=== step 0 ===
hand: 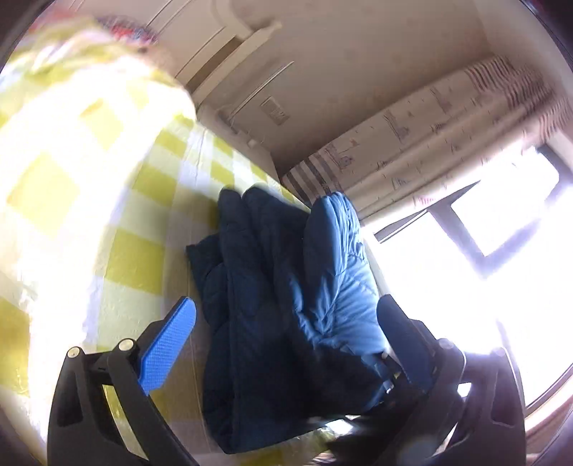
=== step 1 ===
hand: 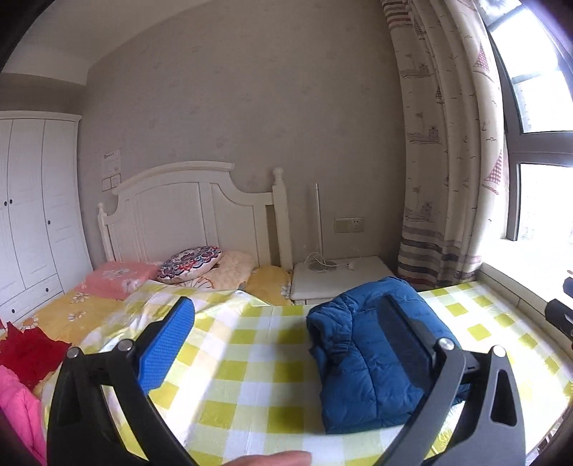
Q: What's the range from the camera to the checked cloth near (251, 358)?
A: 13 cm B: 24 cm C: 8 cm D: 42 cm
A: D: 42 cm
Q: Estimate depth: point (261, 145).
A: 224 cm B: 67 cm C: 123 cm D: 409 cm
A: C: 123 cm
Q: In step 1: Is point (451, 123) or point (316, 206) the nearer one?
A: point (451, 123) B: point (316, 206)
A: A: point (451, 123)
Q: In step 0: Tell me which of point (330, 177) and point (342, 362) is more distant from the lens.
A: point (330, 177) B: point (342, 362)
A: A: point (330, 177)
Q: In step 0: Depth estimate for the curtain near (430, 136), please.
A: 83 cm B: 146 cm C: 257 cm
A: A: 83 cm
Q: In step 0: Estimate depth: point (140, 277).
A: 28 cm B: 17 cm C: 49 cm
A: B: 17 cm
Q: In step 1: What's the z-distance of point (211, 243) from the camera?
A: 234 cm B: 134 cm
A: B: 134 cm
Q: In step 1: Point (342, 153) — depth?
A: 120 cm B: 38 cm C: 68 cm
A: A: 120 cm
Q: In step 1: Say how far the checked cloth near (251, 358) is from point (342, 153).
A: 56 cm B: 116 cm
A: B: 116 cm
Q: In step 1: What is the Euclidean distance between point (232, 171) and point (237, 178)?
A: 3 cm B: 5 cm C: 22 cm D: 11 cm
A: B: 5 cm
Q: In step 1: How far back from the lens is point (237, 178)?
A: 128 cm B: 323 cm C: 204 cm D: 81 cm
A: A: 128 cm
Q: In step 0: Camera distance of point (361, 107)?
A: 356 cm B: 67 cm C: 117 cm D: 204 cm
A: C: 117 cm
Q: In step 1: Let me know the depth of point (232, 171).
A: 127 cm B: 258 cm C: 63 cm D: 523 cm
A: A: 127 cm
